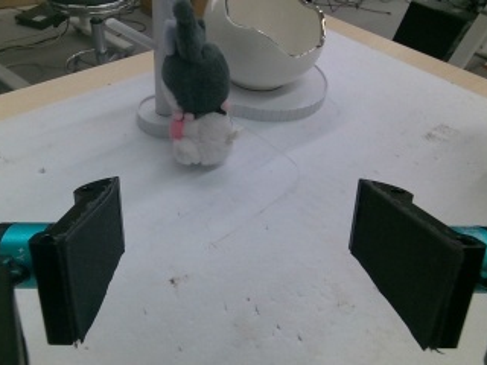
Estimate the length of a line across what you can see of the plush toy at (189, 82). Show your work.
Actual size: about 5.2 cm
Edge pixels: (164, 86), (229, 78)
Size in pixels = sqrt((229 - 164)^2 + (86 - 78)^2) = 65 px
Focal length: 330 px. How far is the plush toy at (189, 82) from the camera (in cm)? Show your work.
Depth = focal length * actual size / size in pixels = 330 * 5.2 / 65 = 26.4 cm
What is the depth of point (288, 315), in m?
0.216
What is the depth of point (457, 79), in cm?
50.4
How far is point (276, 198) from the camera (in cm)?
28.6
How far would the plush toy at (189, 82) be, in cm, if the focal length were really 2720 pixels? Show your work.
Depth = focal length * actual size / size in pixels = 2720 * 5.2 / 65 = 217.6 cm
